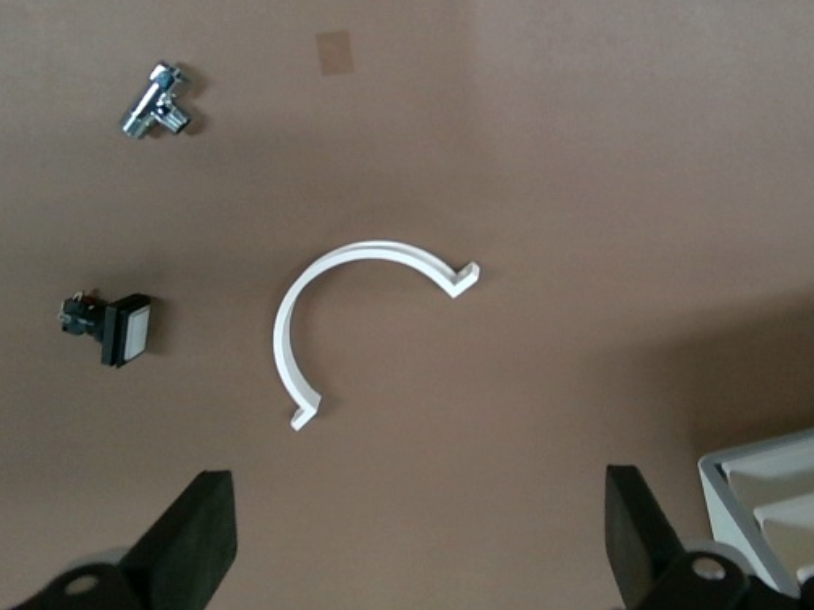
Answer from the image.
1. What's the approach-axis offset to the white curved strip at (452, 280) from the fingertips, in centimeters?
32.5 centimeters
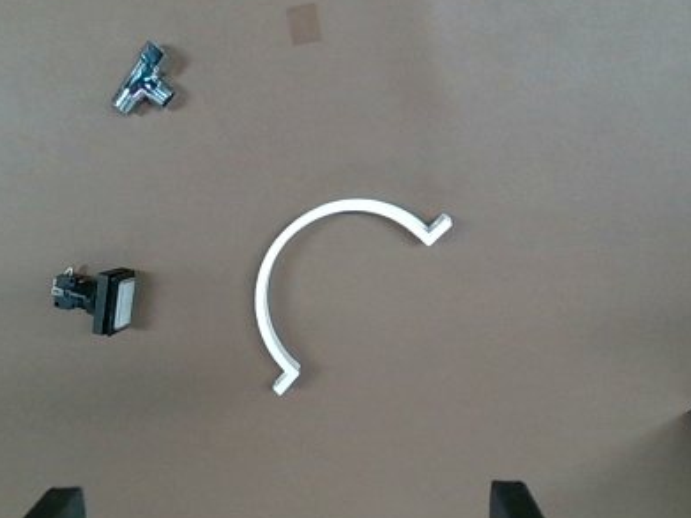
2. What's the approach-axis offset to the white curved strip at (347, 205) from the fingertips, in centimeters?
39.1 centimeters
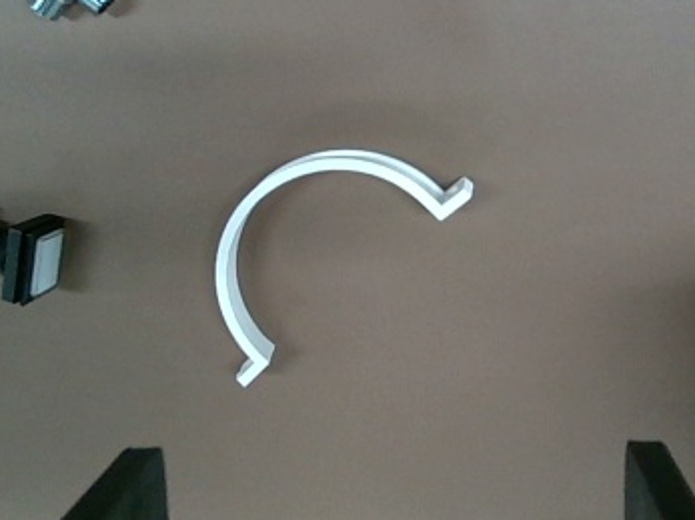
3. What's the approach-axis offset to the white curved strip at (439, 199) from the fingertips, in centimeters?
32.3 centimeters
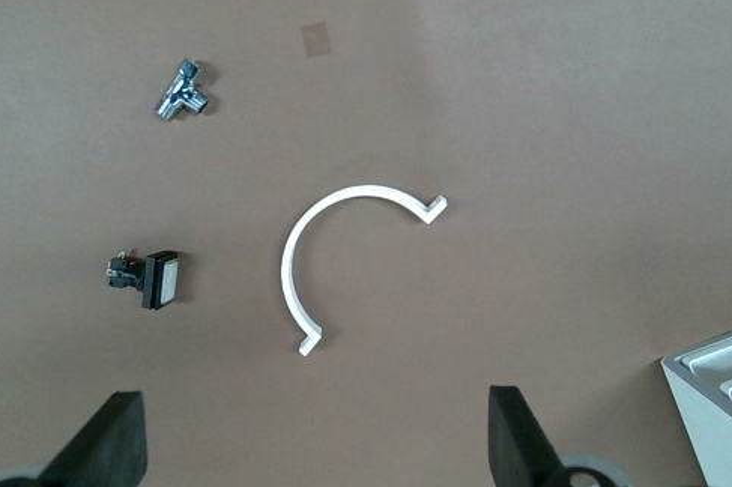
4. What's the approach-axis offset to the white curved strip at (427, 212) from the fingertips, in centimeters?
38.1 centimeters
